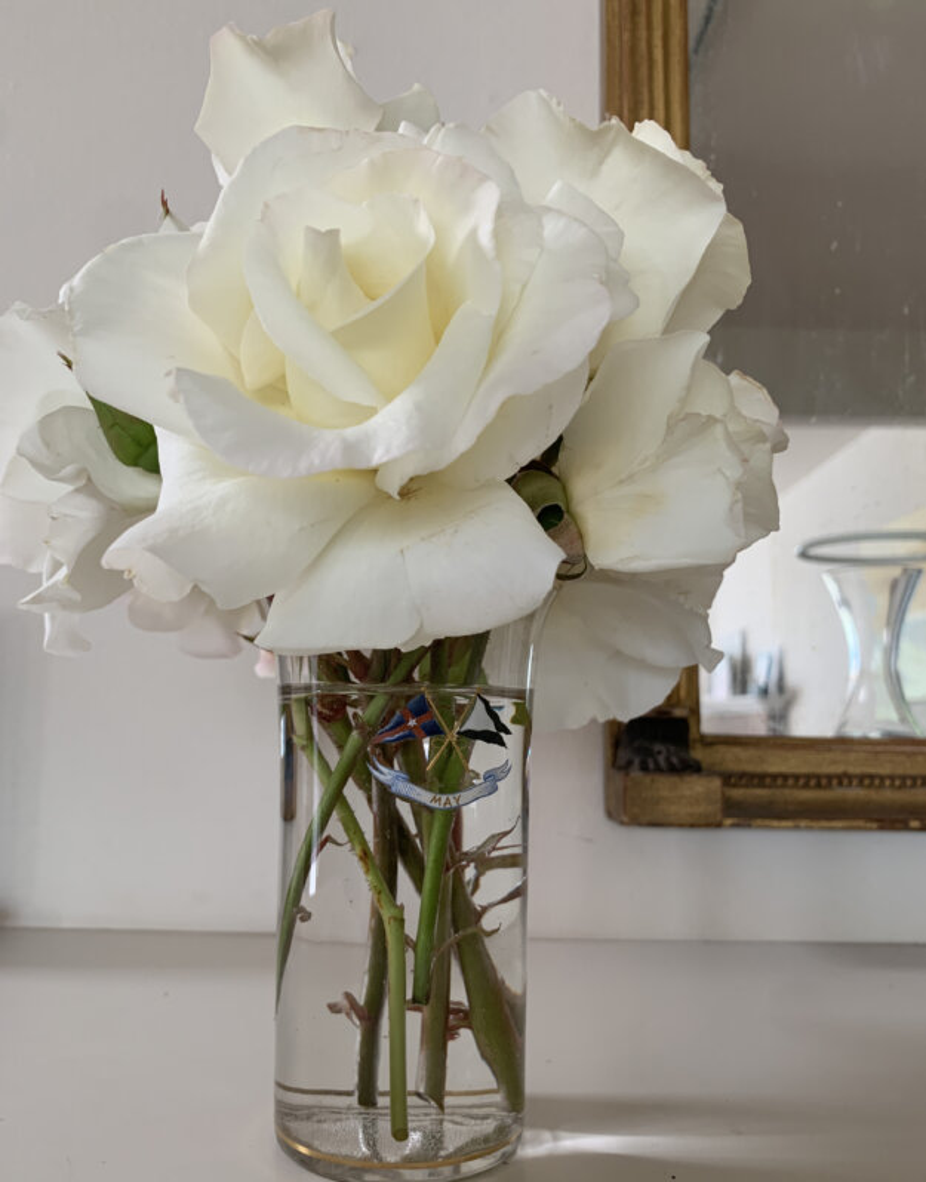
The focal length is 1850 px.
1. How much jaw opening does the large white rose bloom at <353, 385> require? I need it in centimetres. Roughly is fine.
around 12cm
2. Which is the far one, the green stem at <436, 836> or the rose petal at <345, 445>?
the green stem
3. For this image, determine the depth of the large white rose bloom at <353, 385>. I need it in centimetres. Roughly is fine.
around 44cm
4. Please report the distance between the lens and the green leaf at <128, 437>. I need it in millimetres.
around 491mm
